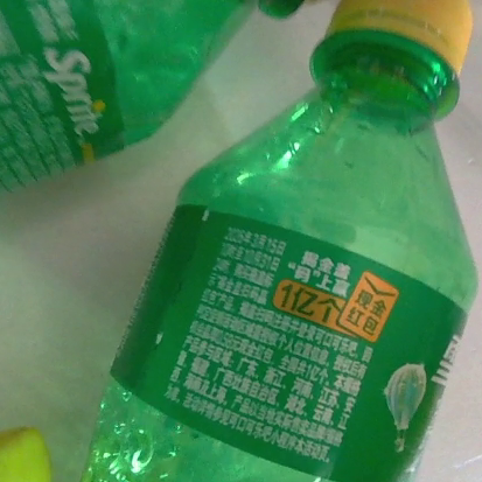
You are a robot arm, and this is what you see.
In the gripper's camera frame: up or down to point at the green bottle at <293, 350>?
That's a move up.
